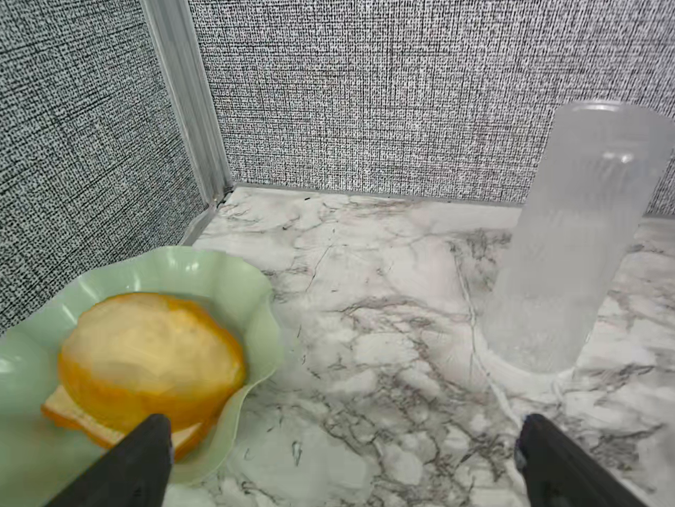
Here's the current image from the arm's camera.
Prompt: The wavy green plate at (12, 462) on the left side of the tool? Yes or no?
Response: Yes.

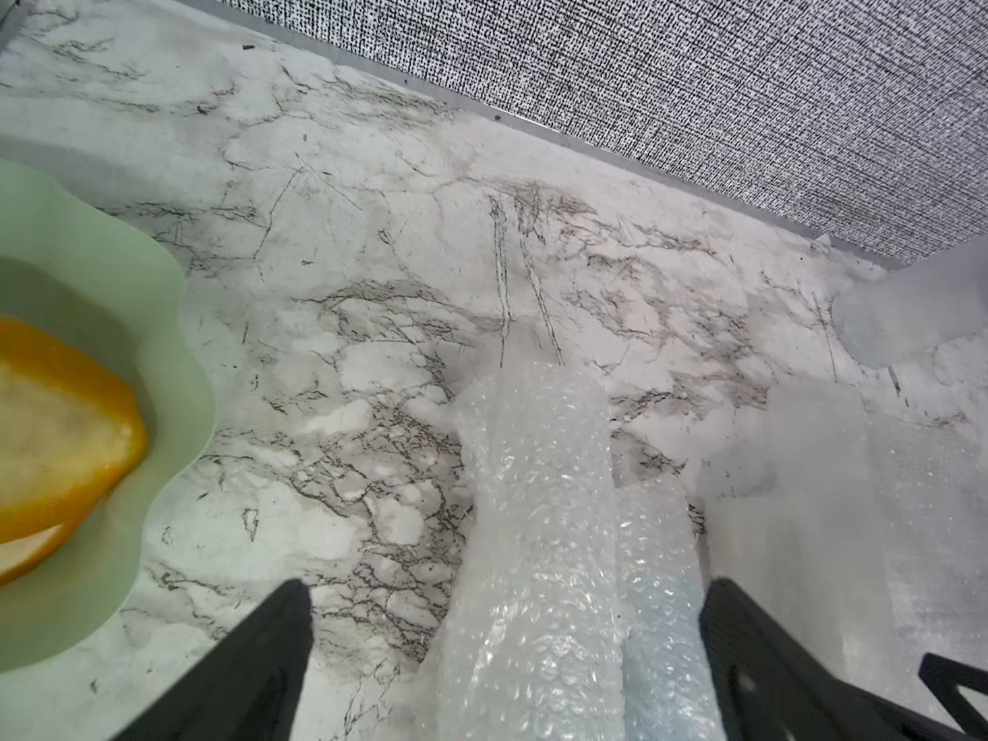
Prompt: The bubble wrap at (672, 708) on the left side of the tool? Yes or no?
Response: No.

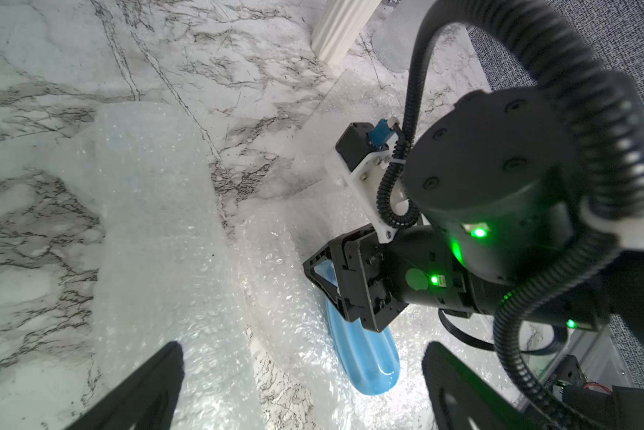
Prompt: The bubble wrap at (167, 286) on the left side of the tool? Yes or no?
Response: Yes.

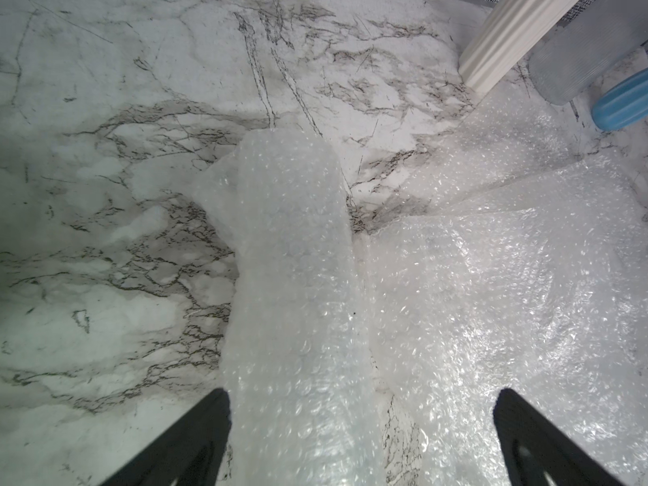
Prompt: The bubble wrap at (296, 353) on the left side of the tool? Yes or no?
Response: Yes.

